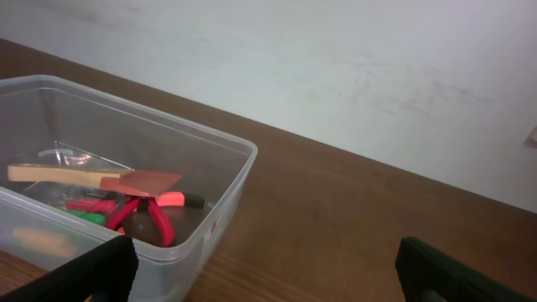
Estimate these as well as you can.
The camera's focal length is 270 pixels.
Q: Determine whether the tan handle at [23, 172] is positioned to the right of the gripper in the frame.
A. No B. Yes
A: A.
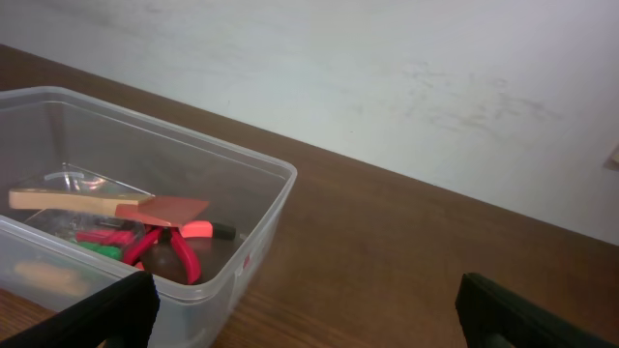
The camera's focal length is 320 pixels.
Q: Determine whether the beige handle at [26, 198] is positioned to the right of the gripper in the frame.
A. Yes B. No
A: B.
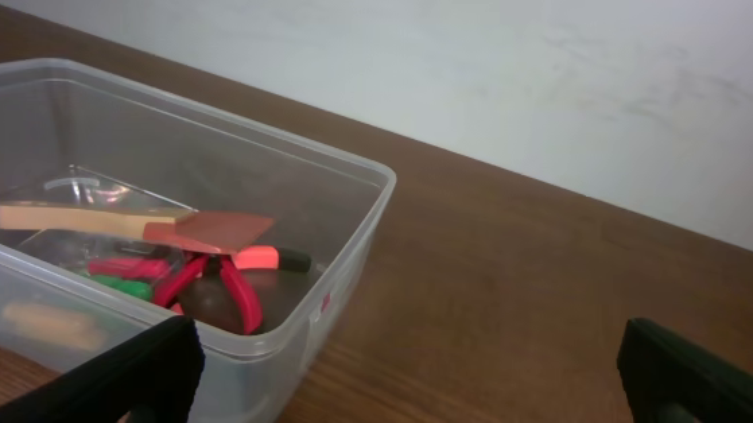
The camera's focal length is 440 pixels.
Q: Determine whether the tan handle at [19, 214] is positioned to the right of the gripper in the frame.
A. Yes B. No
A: B.
